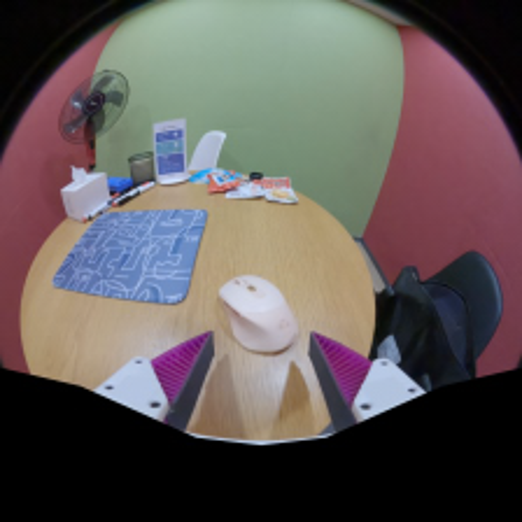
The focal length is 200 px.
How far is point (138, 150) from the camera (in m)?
1.087
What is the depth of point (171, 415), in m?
0.061
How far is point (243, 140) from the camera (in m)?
1.164
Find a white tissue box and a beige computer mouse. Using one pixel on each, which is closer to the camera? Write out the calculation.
White tissue box: pixel (94, 189), depth ≈ 37.2 cm
Beige computer mouse: pixel (262, 320), depth ≈ 20.4 cm
Depths: 20.4 < 37.2
Answer: beige computer mouse
